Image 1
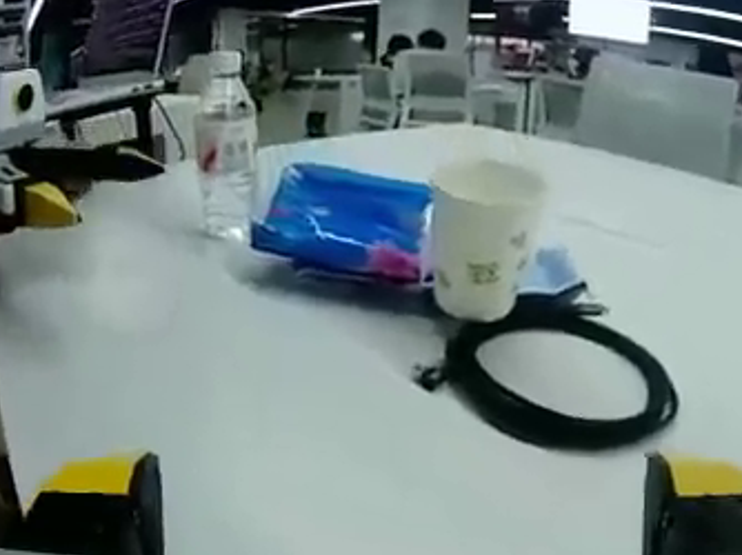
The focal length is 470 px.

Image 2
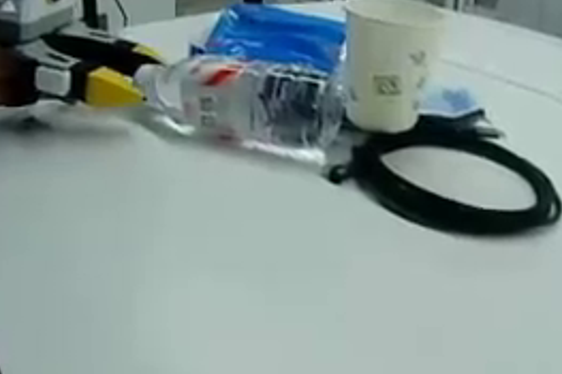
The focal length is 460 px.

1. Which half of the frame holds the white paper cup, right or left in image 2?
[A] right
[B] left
A
